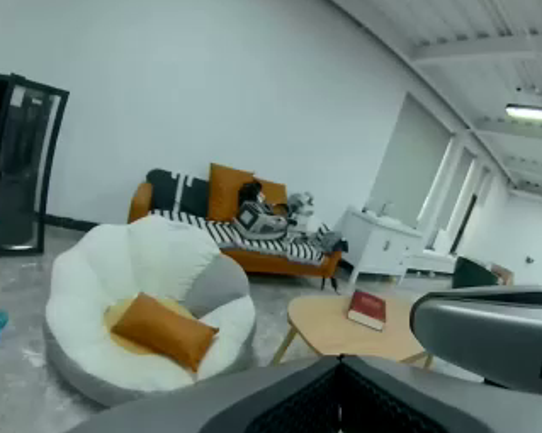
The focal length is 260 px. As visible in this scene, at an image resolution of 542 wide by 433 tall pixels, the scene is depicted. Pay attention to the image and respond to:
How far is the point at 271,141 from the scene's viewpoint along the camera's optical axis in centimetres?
243.1

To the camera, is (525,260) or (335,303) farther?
(525,260)

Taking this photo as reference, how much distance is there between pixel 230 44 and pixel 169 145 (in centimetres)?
98.9

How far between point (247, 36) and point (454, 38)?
206.9cm

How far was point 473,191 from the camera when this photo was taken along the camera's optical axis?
13.377ft

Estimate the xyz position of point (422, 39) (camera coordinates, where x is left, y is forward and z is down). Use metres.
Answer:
(-1.573, 2.245, -2.048)

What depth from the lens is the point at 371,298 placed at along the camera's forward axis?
1.28m

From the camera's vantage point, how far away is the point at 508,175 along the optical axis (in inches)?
159.88

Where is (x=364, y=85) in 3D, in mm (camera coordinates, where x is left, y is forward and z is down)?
(-974, 2567, -1482)

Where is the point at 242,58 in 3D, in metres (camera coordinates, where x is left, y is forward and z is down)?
(0.302, 2.119, -1.371)

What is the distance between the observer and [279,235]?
6.902 feet

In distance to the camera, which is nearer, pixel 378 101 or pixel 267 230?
pixel 267 230

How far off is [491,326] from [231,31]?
258.0 centimetres

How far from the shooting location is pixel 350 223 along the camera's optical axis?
114.16 inches

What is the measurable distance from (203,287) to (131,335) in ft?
1.36

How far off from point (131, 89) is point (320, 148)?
179.9cm

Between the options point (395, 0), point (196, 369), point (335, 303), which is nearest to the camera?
point (196, 369)

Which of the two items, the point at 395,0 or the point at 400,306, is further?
the point at 395,0

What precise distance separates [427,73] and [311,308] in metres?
3.16

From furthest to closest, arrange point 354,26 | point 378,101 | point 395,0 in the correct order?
point 378,101 → point 354,26 → point 395,0

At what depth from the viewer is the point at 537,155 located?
298.1cm

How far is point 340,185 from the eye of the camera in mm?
2854

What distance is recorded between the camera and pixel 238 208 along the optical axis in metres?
2.23
